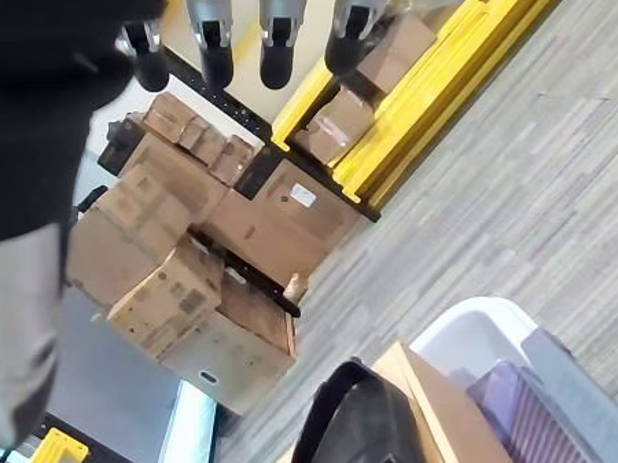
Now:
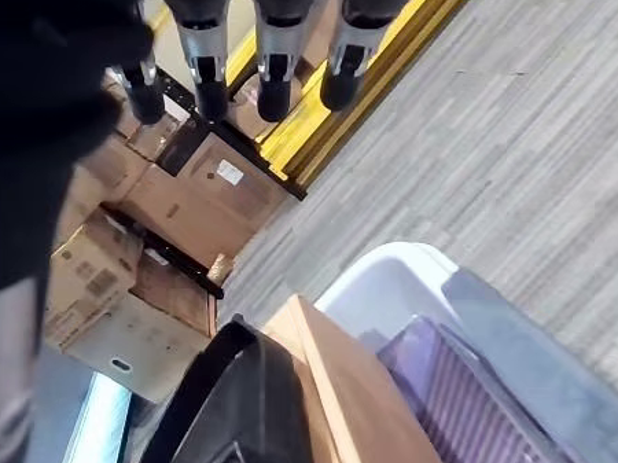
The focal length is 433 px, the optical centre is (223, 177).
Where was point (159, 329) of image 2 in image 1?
[243, 345]
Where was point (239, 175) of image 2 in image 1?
[312, 197]
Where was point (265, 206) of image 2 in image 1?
[338, 228]
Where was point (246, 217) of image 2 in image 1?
[320, 238]
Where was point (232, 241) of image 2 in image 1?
[307, 261]
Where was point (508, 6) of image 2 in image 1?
[592, 24]
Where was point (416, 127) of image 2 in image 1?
[496, 150]
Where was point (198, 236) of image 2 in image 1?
[273, 256]
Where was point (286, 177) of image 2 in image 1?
[359, 200]
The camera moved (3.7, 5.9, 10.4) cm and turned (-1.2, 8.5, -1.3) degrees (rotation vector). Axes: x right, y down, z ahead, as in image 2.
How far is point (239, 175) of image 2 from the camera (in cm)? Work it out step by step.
Same point in image 1: (312, 197)
Lens distortion: small
With the camera's turn undone = (312, 197) rotated by (1.2, -8.5, 1.3) degrees = (246, 189)
Parallax in y = 189 - 175 = 14 px
Pixels from centre = 189 - 177 = 12 px
Depth = (focal length * move down - pixels from centre * move ahead) / parallax = (433 * 5.9 - 12 * 10.4) / 14 = (2554.7 - 124.8) / 14 = 2429.9 / 14 = 173.6 cm
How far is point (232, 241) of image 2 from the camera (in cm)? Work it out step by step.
Same point in image 1: (307, 261)
Lens distortion: small
With the camera's turn undone = (307, 261) rotated by (1.2, -8.5, 1.3) degrees = (240, 251)
Parallax in y = 251 - 241 = 10 px
Pixels from centre = 251 - 177 = 74 px
Depth = (focal length * move down - pixels from centre * move ahead) / parallax = (433 * 5.9 - 74 * 10.4) / 10 = (2554.7 - 769.6) / 10 = 1785.1 / 10 = 178.5 cm
